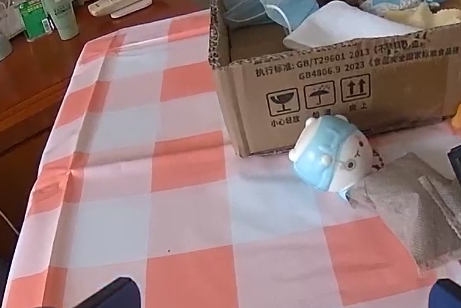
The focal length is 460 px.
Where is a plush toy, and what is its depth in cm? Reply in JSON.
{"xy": [332, 154], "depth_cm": 26.4}
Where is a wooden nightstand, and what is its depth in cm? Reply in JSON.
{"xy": [2, 110], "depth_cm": 53.7}
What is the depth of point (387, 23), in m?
0.359
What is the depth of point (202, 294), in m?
0.249
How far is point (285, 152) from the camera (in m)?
0.324
